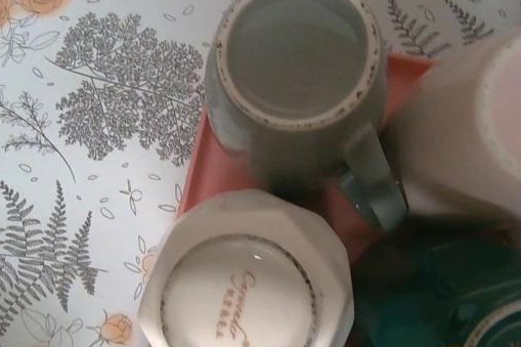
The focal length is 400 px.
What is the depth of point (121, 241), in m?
0.24
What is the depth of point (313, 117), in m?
0.13
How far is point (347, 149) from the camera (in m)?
0.14
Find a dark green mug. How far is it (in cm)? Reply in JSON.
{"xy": [433, 293], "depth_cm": 12.9}
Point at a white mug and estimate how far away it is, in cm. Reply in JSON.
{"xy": [483, 144], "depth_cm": 12.2}
